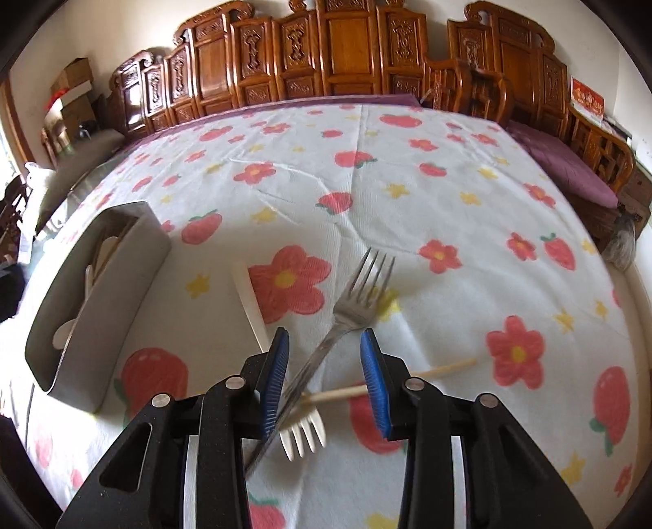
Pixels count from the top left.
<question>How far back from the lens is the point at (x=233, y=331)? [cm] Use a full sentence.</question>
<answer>The depth of the point at (x=233, y=331) is 16.4 centimetres.</answer>
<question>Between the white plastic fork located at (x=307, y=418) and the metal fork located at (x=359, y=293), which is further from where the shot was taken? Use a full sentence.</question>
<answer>Looking at the metal fork located at (x=359, y=293) and the white plastic fork located at (x=307, y=418), the one further back is the metal fork.</answer>
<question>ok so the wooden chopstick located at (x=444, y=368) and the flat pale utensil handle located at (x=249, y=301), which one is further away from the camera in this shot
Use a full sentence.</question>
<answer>Between the wooden chopstick located at (x=444, y=368) and the flat pale utensil handle located at (x=249, y=301), the object deeper in the scene is the flat pale utensil handle.</answer>
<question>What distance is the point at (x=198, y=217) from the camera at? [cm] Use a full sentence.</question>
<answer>Relative to the camera, the point at (x=198, y=217) sits at a depth of 25.1 centimetres.</answer>
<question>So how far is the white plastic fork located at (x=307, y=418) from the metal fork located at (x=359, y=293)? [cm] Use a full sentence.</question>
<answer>distance from the white plastic fork located at (x=307, y=418) to the metal fork located at (x=359, y=293) is roughly 9.0 centimetres</answer>
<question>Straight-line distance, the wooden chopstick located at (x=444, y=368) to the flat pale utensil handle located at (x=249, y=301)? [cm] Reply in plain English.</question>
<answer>Straight-line distance, the wooden chopstick located at (x=444, y=368) to the flat pale utensil handle located at (x=249, y=301): 14.1 centimetres.</answer>
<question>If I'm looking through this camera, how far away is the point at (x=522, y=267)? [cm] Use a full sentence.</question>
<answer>Seen from the camera, the point at (x=522, y=267) lies at a depth of 17.0 centimetres.</answer>
